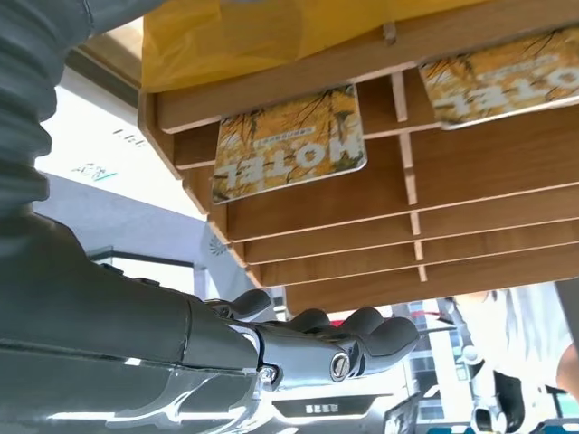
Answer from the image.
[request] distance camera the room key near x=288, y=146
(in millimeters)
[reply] The depth is 138mm.
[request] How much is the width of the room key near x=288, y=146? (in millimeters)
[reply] About 55mm across.
